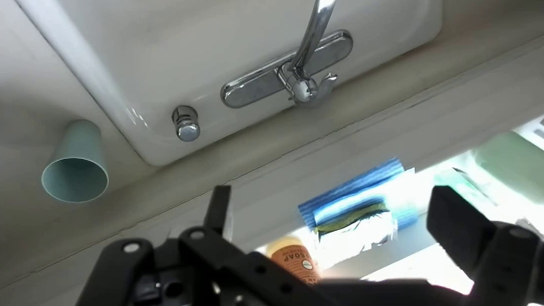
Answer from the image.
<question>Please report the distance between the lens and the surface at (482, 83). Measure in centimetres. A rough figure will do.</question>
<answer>I'd say 63 centimetres.</answer>
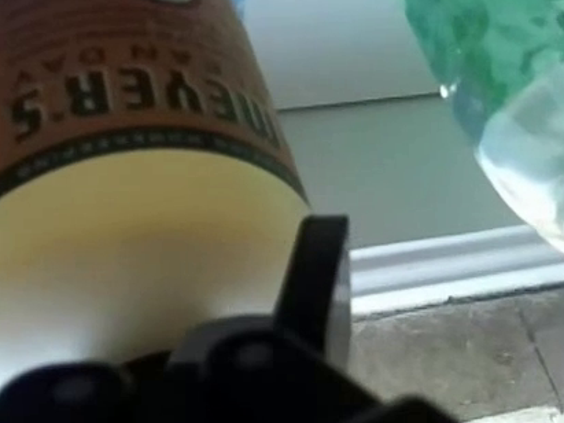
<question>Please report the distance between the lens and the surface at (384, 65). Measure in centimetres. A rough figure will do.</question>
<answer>I'd say 30 centimetres.</answer>
